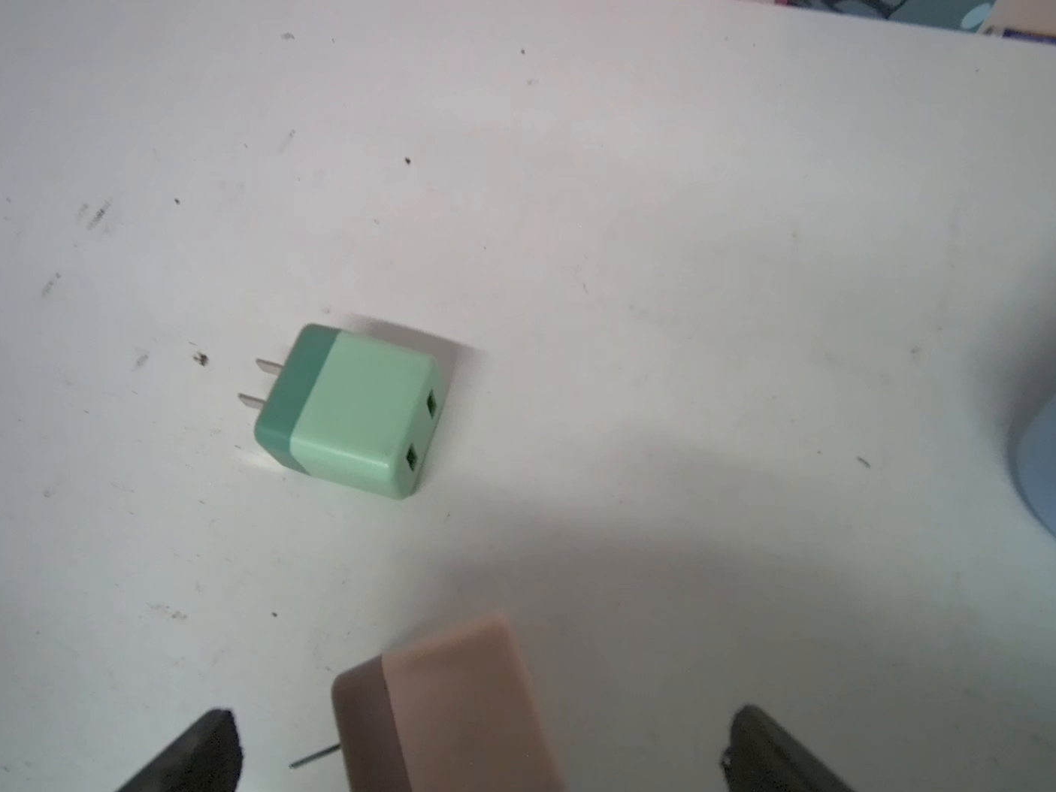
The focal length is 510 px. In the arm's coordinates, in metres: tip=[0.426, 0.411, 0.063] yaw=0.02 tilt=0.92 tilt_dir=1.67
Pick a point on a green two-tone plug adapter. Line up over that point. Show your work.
Green two-tone plug adapter: at (348, 418)
Where the gripper would land: (489, 727)
Gap right in the picture ≈ -0.040 m
Gap up in the picture ≈ 0.075 m
Picture right, in the arm's axes = (cos(yaw), sin(yaw)) = (cos(0.02), sin(0.02)) = (1.000, 0.020)
Picture up, in the arm's axes = (-sin(yaw), cos(yaw)) = (-0.020, 1.000)
Move = gap right * picture right + gap up * picture up = -0.040 * (1.000, 0.020) + 0.075 * (-0.020, 1.000) = (-0.042, 0.074) m
Goal = tip + move = (0.426, 0.411) + (-0.042, 0.074) = (0.384, 0.485) m
Distance to move = sqrt((-0.042)^2 + 0.074^2) = 0.085 m
Lined up already (within 0.02 m)? 0.085 >= 0.02, so no
